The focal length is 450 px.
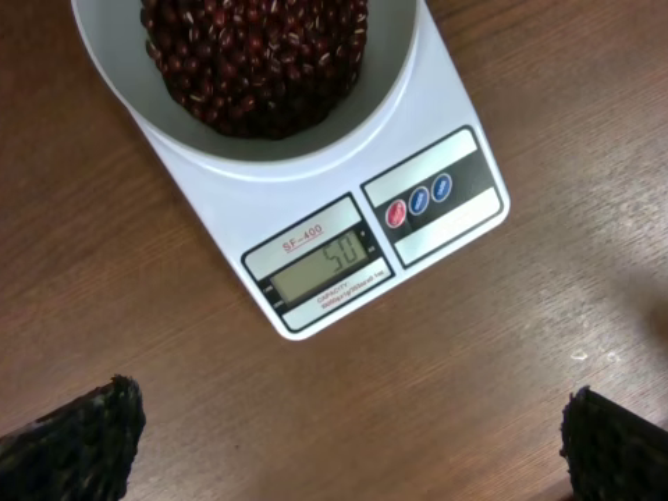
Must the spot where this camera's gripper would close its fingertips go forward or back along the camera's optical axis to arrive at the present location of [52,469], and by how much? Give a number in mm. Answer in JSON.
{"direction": "back", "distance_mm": 23}

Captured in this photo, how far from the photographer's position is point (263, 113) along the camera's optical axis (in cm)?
20.4

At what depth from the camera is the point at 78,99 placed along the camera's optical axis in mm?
240

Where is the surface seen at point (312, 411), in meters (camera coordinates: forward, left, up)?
(0.286, 0.013, -0.101)

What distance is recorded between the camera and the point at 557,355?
0.966 feet

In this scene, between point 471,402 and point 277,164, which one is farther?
point 471,402

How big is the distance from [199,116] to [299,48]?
53 mm

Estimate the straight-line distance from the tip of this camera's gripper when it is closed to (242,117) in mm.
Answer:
148

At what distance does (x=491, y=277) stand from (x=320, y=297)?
110 mm

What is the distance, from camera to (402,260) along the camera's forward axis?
0.26 meters

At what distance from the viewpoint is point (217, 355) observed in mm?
273

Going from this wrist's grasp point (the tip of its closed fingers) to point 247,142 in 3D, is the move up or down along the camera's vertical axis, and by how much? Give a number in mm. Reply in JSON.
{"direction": "up", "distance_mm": 80}

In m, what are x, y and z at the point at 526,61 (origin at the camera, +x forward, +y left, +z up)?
(0.255, -0.112, 0.110)

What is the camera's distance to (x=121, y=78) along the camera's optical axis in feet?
0.54

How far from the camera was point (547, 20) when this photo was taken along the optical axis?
9.91 inches

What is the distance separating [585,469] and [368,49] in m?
0.18

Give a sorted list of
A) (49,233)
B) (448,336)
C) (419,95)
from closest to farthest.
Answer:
(419,95) < (49,233) < (448,336)

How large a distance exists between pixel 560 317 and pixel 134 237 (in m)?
0.27

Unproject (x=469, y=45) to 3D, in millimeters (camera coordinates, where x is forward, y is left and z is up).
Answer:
(251, -77, 116)

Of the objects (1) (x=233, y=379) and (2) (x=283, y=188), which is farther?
(1) (x=233, y=379)

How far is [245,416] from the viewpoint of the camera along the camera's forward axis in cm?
28.2

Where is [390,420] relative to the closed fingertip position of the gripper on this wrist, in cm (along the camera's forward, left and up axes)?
(19.7, -3.2, -7.7)

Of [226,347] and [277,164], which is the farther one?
[226,347]

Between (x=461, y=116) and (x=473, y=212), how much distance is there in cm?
5.4

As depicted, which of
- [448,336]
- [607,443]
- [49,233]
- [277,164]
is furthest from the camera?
[448,336]

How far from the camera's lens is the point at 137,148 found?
0.811 ft

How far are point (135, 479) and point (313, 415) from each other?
0.12 meters
